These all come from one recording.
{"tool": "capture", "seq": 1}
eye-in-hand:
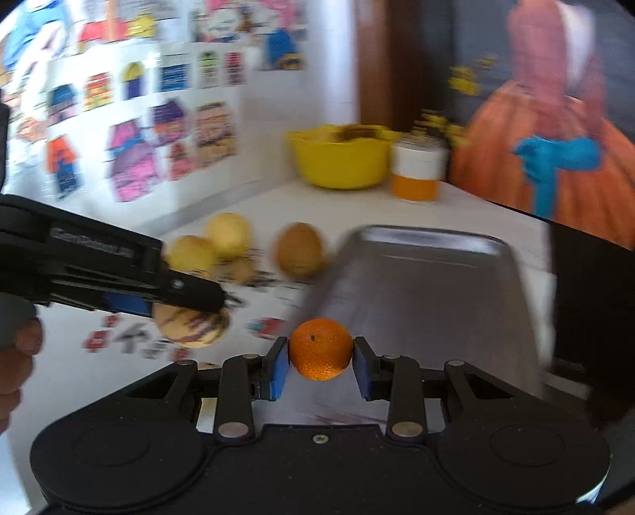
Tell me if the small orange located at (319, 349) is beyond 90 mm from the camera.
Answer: Yes.
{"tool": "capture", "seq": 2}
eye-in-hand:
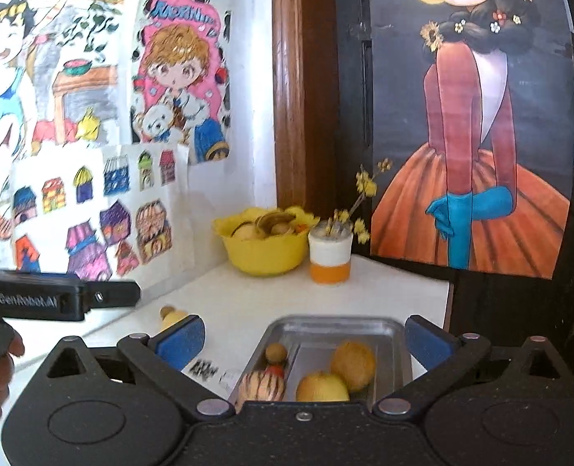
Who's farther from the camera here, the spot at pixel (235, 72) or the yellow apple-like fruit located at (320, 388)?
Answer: My answer is the spot at pixel (235, 72).
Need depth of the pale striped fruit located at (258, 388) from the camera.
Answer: About 290 mm.
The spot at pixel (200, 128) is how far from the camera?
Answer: The camera is 588 mm from the spot at pixel (200, 128).
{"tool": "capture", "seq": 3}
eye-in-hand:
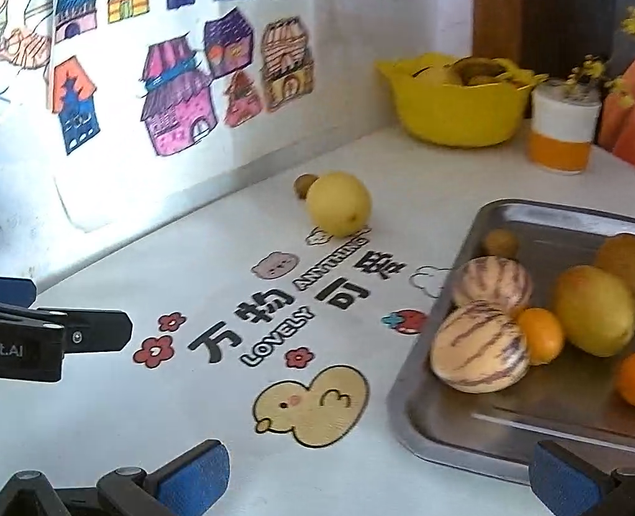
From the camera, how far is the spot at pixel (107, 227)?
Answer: Close to 406 mm.
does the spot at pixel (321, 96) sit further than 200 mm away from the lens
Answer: Yes.
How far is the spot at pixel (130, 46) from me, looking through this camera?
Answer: Depth: 357 mm.
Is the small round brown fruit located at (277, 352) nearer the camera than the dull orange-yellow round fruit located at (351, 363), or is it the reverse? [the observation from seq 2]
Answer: The dull orange-yellow round fruit is the nearer one.
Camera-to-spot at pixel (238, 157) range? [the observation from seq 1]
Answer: Looks like 461 mm.
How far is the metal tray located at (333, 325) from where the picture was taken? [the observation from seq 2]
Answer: Estimated at 442 mm.
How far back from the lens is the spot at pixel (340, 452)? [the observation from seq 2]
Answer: Approximately 43 mm.
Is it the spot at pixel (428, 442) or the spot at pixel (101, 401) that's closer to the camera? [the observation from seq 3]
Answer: Pretty sure it's the spot at pixel (428, 442).
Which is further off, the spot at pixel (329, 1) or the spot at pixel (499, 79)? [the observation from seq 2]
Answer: It's the spot at pixel (329, 1).
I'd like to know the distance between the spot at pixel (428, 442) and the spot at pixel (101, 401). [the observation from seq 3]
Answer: Best guess: 211 mm.
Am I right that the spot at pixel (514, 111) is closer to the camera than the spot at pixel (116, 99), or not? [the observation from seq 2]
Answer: No.
